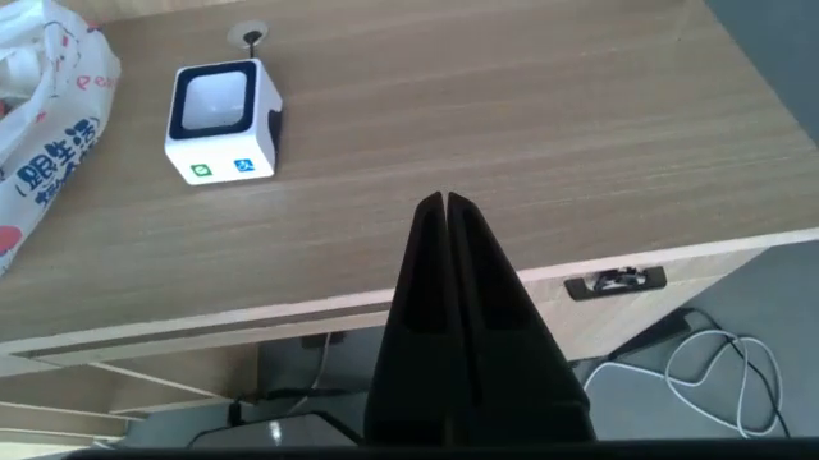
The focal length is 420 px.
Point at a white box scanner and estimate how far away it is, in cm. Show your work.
Pixel: (225, 106)
Opposite edges: (216, 64), (230, 181)
Span in the image = √((230 − 216)² + (181 − 64)²) = 118 px
Actual span ≈ 11.8 cm
Depth = focal length × actual span ÷ span in the image = 420 × 11.8 ÷ 118 = 42.0 cm
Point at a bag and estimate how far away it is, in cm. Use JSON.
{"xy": [55, 50], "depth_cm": 43.4}
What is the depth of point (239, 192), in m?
0.406
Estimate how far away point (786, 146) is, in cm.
39.4
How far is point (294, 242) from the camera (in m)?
0.375
